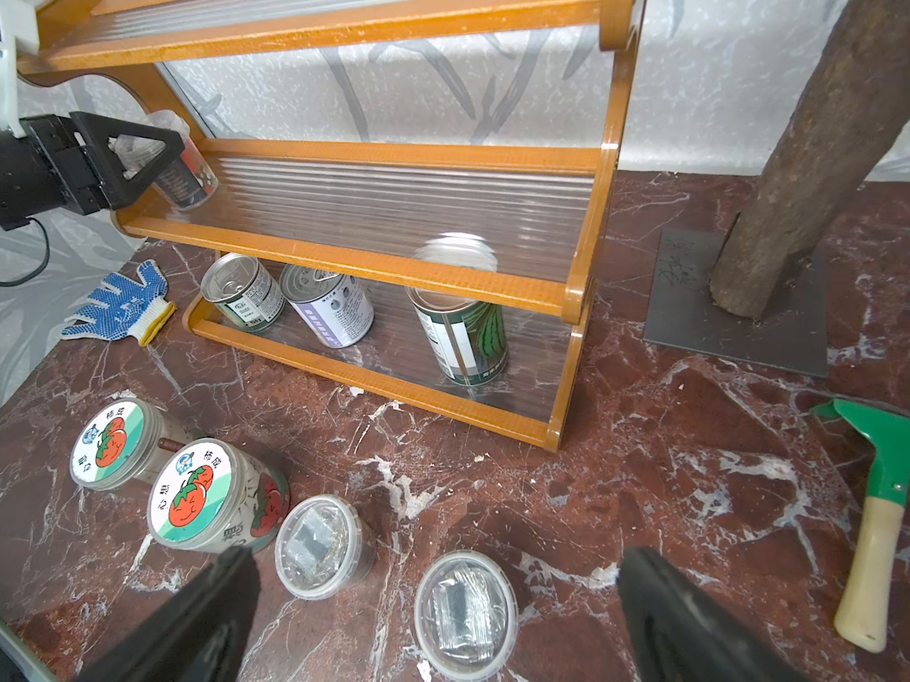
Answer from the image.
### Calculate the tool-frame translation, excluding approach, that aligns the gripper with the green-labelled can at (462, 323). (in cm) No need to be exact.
It's 2 centimeters to the right and 3 centimeters down in the gripper's frame.

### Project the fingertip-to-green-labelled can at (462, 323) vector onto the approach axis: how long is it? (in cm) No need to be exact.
Roughly 21 centimeters.

